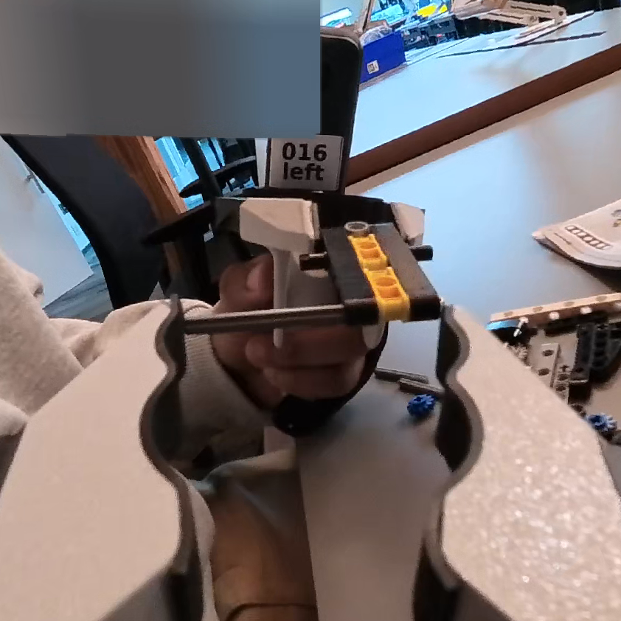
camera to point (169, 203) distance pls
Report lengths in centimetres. 189.8 cm
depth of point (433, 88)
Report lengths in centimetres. 119.4 cm
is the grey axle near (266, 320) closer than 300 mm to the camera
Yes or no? Yes
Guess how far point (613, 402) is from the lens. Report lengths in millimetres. 250 mm
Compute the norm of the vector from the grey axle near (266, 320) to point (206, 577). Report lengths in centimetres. 15.6 cm
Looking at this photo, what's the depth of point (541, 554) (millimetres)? 70 mm
